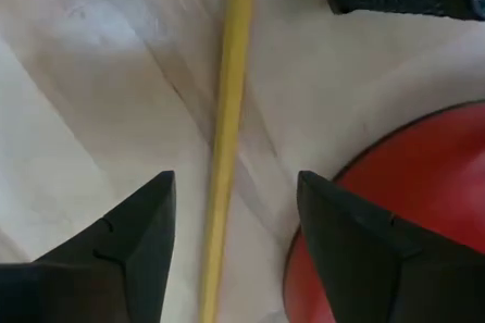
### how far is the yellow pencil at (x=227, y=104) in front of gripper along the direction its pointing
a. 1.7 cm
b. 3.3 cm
a.

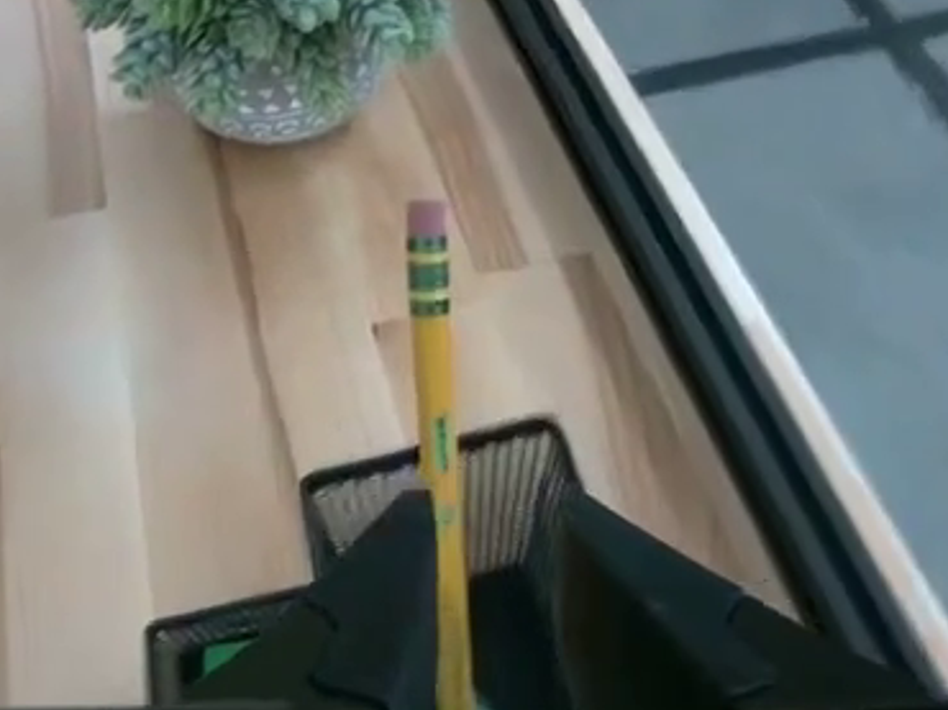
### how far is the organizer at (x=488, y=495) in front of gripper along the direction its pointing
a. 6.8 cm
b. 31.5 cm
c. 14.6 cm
a.

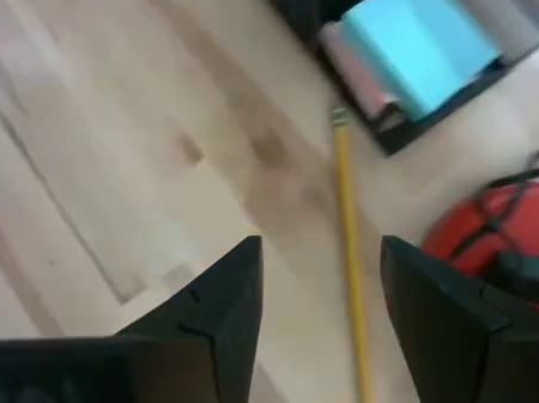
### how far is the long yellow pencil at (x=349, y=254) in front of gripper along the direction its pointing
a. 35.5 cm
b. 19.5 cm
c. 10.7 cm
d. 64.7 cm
c.

